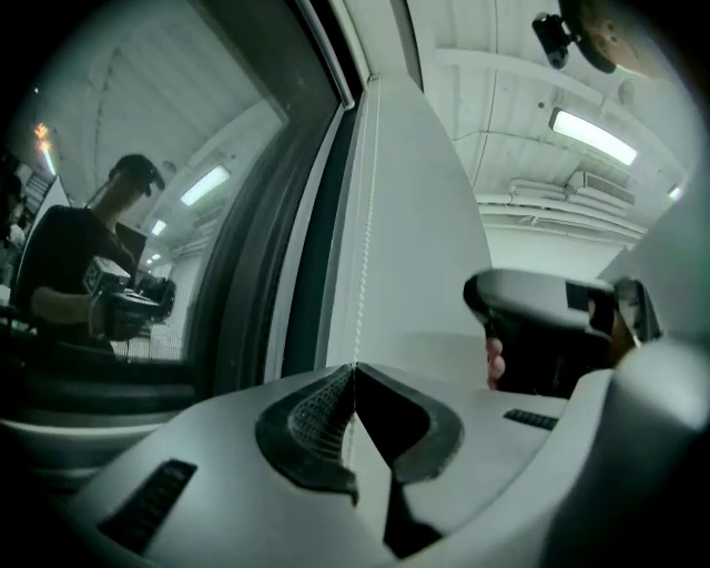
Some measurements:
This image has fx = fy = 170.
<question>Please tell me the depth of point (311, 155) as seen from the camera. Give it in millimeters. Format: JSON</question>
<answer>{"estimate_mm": 257}</answer>
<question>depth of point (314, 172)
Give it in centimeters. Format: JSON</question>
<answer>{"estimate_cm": 25.7}</answer>
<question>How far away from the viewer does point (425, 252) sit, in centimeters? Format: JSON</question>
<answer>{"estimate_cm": 22.7}</answer>
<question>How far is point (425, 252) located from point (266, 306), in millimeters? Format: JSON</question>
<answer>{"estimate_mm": 223}</answer>
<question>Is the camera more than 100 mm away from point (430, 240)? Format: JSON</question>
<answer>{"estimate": true}</answer>
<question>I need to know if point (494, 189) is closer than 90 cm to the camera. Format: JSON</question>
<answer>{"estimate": false}</answer>
